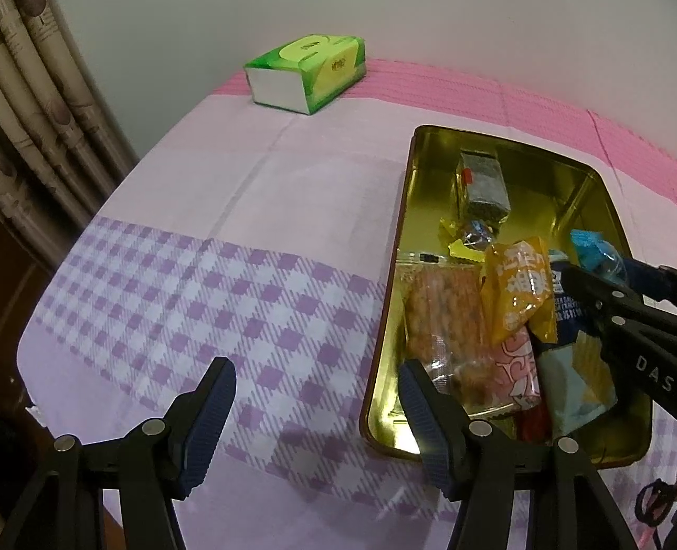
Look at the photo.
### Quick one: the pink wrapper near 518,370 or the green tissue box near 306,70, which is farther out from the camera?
The green tissue box

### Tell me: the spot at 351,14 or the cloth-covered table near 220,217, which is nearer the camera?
The cloth-covered table near 220,217

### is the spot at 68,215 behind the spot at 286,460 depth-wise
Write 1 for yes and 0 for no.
1

